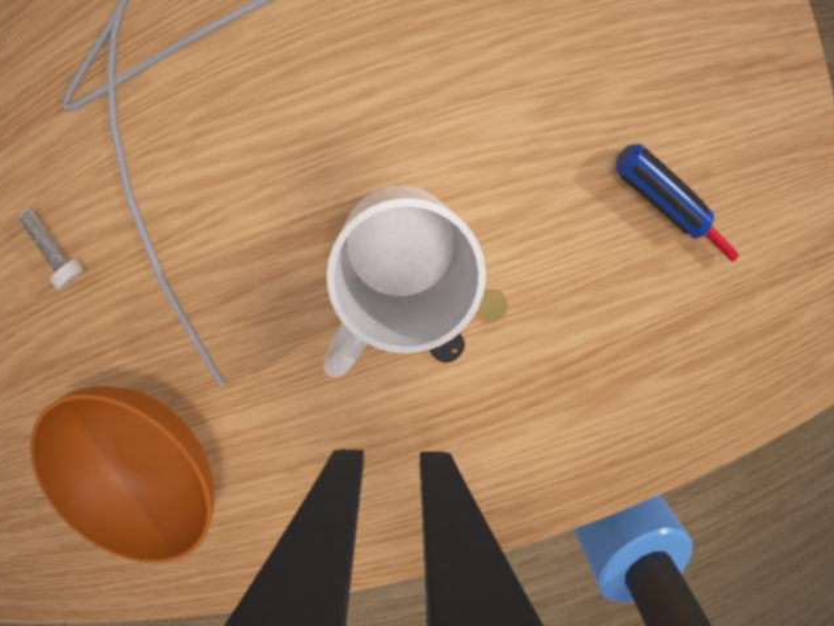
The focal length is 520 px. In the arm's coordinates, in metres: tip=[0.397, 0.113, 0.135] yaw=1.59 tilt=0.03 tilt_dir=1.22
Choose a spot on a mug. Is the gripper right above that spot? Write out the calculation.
Mug: pixel (402, 277)
Spot straight below the gripper: (386, 264)
Error right in the image: about 0.009 m
Error up in the image: about -0.007 m
Image right, in the arm's axes = (cos(yaw), sin(yaw)) = (cos(1.59), sin(1.59)) = (-0.019, 1.000)
Image up, in the arm's axes = (-sin(yaw), cos(yaw)) = (-1.000, -0.019)
Move = error right * image right + error up * image up = 0.009 * (-0.019, 1.000) + (-0.007) * (-1.000, -0.019) = (0.007, 0.009) m
Goal = tip + move = (0.397, 0.113) + (0.007, 0.009) = (0.404, 0.122) m
Length of the move = sqrt(0.007^2 + 0.009^2) = 0.011 m
Lined up (within 0.02 m)? 0.011 < 0.02, so yes
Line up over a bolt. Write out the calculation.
Bolt: pixel (51, 252)
Spot straight below the gripper: (386, 264)
Error right in the image: about -0.216 m
Error up in the image: about 0.013 m
Image right, in the arm's axes = (cos(yaw), sin(yaw)) = (cos(1.59), sin(1.59)) = (-0.019, 1.000)
Image up, in the arm's axes = (-sin(yaw), cos(yaw)) = (-1.000, -0.019)
Move = error right * image right + error up * image up = -0.216 * (-0.019, 1.000) + 0.013 * (-1.000, -0.019) = (-0.009, -0.216) m
Goal = tip + move = (0.397, 0.113) + (-0.009, -0.216) = (0.388, -0.103) m
Length of the move = sqrt((-0.009)^2 + (-0.216)^2) = 0.216 m
Lined up already (within 0.02 m)? 0.216 >= 0.02, so no
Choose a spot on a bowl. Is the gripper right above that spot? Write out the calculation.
Bowl: pixel (124, 474)
Spot straight below the gripper: (386, 264)
Error right in the image: about -0.197 m
Error up in the image: about -0.159 m
Image right, in the arm's axes = (cos(yaw), sin(yaw)) = (cos(1.59), sin(1.59)) = (-0.019, 1.000)
Image up, in the arm's axes = (-sin(yaw), cos(yaw)) = (-1.000, -0.019)
Move = error right * image right + error up * image up = -0.197 * (-0.019, 1.000) + (-0.159) * (-1.000, -0.019) = (0.163, -0.194) m
Goal = tip + move = (0.397, 0.113) + (0.163, -0.194) = (0.560, -0.081) m
Length of the move = sqrt(0.163^2 + (-0.194)^2) = 0.253 m
Lined up (within 0.02 m)? 0.253 >= 0.02, so no
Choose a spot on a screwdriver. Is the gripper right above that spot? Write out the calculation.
Screwdriver: pixel (670, 196)
Spot straight below the gripper: (386, 264)
Error right in the image: about 0.165 m
Error up in the image: about 0.051 m
Image right, in the arm's axes = (cos(yaw), sin(yaw)) = (cos(1.59), sin(1.59)) = (-0.019, 1.000)
Image up, in the arm's axes = (-sin(yaw), cos(yaw)) = (-1.000, -0.019)
Move = error right * image right + error up * image up = 0.165 * (-0.019, 1.000) + 0.051 * (-1.000, -0.019) = (-0.054, 0.164) m
Goal = tip + move = (0.397, 0.113) + (-0.054, 0.164) = (0.343, 0.277) m
Length of the move = sqrt((-0.054)^2 + 0.164^2) = 0.173 m
Lined up (within 0.02 m)? 0.173 >= 0.02, so no
